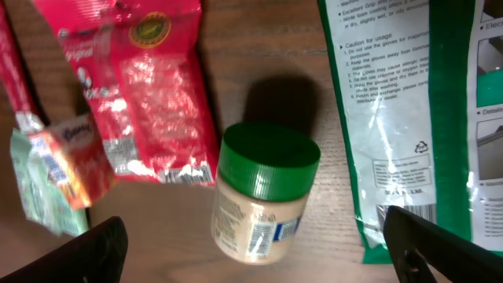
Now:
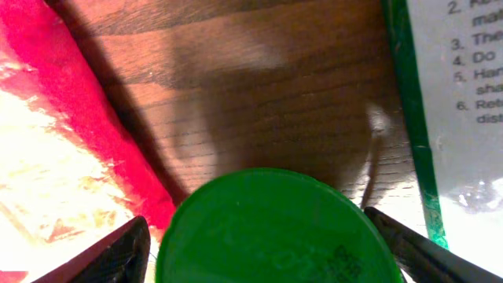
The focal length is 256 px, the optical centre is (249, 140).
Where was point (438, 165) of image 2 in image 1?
[348, 123]
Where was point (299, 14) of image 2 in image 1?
[300, 59]
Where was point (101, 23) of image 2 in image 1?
[213, 49]
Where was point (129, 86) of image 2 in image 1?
[215, 79]
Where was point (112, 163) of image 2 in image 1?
[203, 114]
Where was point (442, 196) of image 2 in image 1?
[350, 139]
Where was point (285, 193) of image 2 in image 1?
[287, 130]
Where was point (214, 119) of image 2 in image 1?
[255, 100]
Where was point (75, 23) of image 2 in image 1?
[200, 48]
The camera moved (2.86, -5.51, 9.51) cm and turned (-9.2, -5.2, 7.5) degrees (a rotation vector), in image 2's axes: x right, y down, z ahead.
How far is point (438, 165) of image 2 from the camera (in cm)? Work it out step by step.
Same point in image 1: (348, 123)
Lens distortion: small
Corrected for the turn = (348, 123) rotated by (9.2, 5.2, -7.5) degrees = (373, 64)
Disparity in y = 64 - 165 = -101 px
Pixels from centre = 64 - 140 = -76 px
Depth = (focal length * move down - pixels from centre * move ahead) / disparity = (256 * (-5.51) - (-76) * 9.51) / (-101) = (-1410.56 - (-722.76)) / (-101) = -687.8 / (-101) = 6.8 cm
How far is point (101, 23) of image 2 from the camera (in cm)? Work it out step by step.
Same point in image 1: (213, 49)
Lens distortion: small
Corrected for the turn = (213, 49) rotated by (9.2, 5.2, -7.5) degrees = (220, 5)
Disparity in x = 220 - 101 = 119 px
Pixels from centre = 220 - 249 = -29 px
Depth = (focal length * move right - pixels from centre * move ahead) / disparity = (256 * 2.86 - (-29) * 9.51) / 119 = (732.16 - (-275.79)) / 119 = 1007.95 / 119 = 8.5 cm
